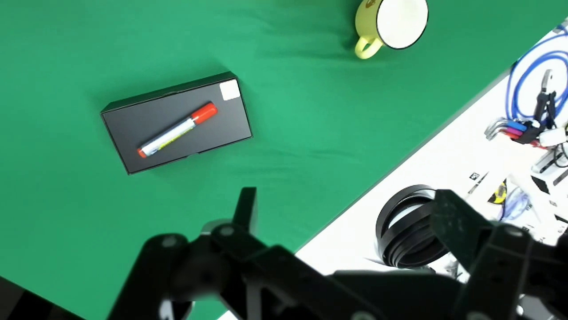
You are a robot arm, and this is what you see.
### What is the distance between the camera and the surface at column 321, row 49 (centimeters)?
The surface at column 321, row 49 sits about 59.1 centimetres away.

### how much deeper in the frame is the surface at column 93, row 184 than the surface at column 32, row 85
Measure in centimeters.
About 7.5 centimetres.

### please estimate depth for the surface at column 232, row 191
Measure in centimeters.
64.1 centimetres from the camera.

### If you stretched a string from the surface at column 170, row 84 straight to the surface at column 232, row 191, how long would it be (centimeters)?
My estimate is 22.9 centimetres.

### How far off is the surface at column 130, row 278 from whoever took this picture (centimeters)?
The depth is 9.1 centimetres.

### Estimate, in the real 3D scene, the distance from the surface at column 37, row 238 to the surface at column 32, row 85. Measure in centimeters.
Approximately 26.2 centimetres.

### Depth of the surface at column 37, row 238 from the viewer (centimeters)?
That's 56.3 centimetres.

